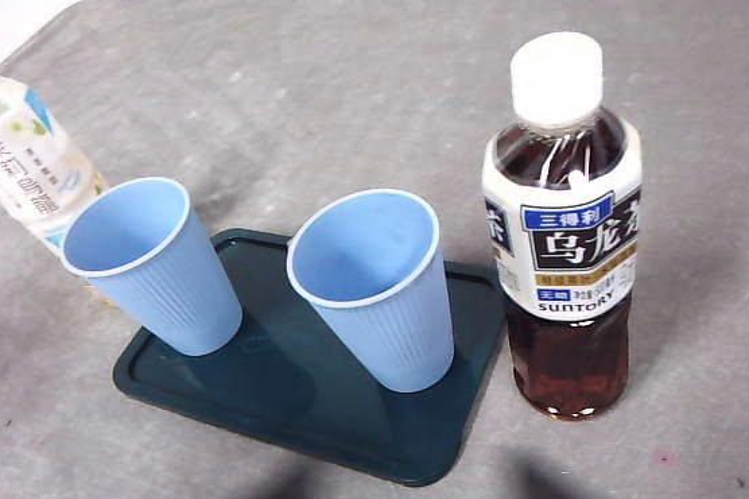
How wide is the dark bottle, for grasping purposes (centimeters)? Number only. 5.9
